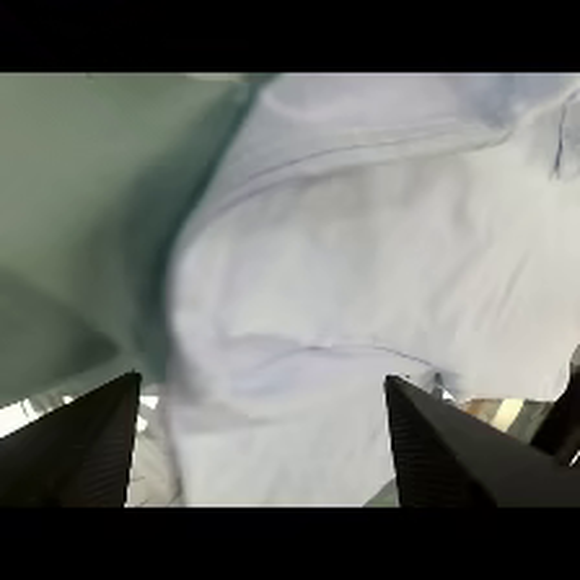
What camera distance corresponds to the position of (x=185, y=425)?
21.4 centimetres

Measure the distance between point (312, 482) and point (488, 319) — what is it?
0.163 meters

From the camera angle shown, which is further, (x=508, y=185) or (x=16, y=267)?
(x=508, y=185)

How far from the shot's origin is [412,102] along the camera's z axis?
230mm

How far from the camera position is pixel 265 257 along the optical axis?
20.7 cm

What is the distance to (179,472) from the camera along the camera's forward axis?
0.734 feet

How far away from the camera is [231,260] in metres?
0.196

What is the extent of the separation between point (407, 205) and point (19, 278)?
0.166 m

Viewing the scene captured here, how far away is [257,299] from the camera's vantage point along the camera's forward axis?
214 millimetres

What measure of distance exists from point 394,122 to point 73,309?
13.5 cm

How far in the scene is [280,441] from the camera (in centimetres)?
26.7

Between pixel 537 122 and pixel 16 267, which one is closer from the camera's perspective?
pixel 16 267

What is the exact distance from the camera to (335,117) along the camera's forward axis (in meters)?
0.202

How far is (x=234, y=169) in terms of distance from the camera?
0.590 feet

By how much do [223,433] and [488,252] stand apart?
19.3 centimetres

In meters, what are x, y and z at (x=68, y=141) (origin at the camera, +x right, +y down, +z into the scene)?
(-0.045, -0.036, 0.139)

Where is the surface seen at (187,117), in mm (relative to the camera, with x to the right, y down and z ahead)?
(-21, -47, 160)

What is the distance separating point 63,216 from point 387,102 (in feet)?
0.409

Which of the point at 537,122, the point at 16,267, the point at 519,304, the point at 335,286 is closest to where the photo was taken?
the point at 16,267

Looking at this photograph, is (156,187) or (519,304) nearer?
(156,187)

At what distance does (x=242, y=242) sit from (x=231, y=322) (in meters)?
0.029

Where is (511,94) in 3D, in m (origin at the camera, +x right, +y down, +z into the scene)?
(0.109, -0.093, 0.282)

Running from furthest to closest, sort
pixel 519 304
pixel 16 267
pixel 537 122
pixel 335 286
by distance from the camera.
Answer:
pixel 519 304 > pixel 537 122 > pixel 335 286 > pixel 16 267
